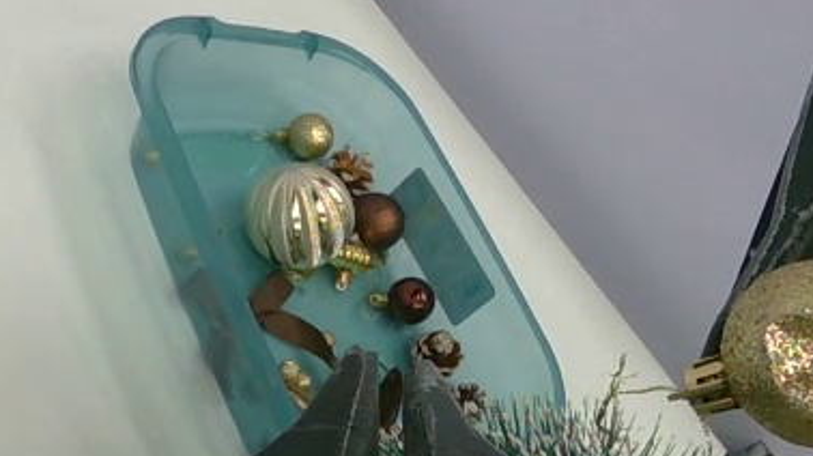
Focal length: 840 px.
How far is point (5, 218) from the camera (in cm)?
50.6
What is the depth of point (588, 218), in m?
0.907
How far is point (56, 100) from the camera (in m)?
0.582
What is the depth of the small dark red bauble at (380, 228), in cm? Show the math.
Actual size ≈ 4.4 cm
Endpoints: (378, 193), (382, 249)
Size in pixels = √((382 − 378)² + (249 − 193)²) = 56 px
Depth = focal length × actual size ÷ size in pixels = 840 × 4.4 ÷ 56 = 66.0 cm
